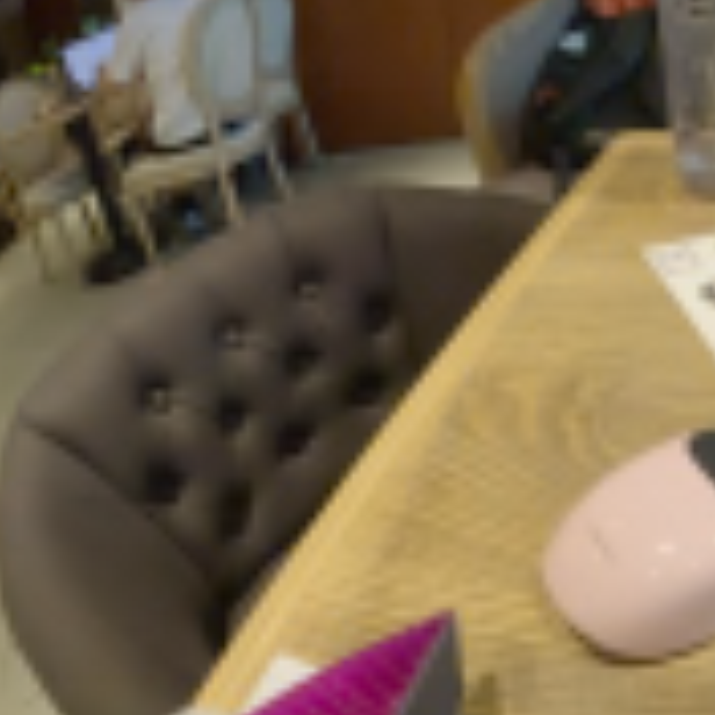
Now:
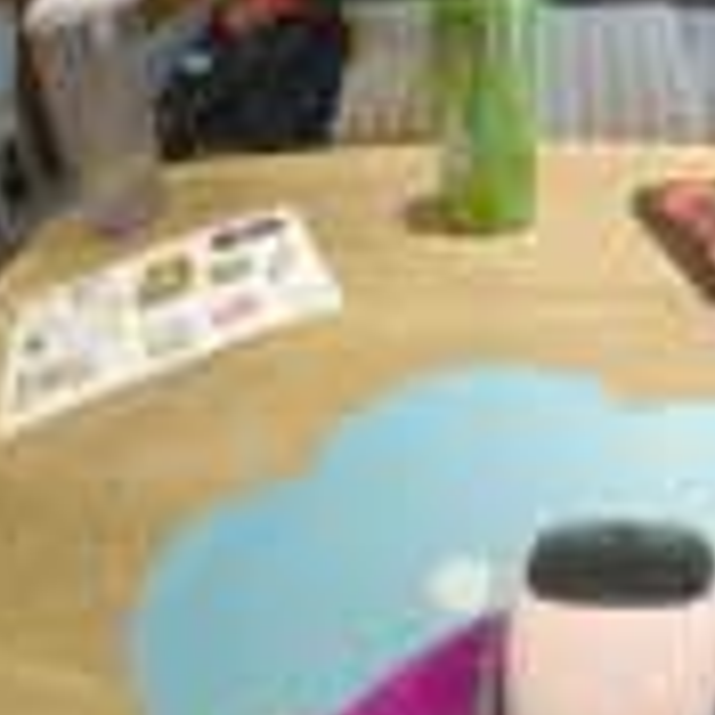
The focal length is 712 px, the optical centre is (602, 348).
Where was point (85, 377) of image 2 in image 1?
out of view
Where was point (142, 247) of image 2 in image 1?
out of view
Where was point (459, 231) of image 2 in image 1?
out of view
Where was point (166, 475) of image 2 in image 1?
out of view
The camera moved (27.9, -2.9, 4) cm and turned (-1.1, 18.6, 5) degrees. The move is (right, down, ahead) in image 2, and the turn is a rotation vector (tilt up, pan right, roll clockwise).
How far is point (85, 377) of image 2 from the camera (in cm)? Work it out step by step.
In image 1: out of view, so can't triangulate
Depth ~ 30.0 cm
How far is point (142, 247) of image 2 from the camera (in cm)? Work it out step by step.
In image 1: out of view, so can't triangulate
Depth ~ 41.4 cm
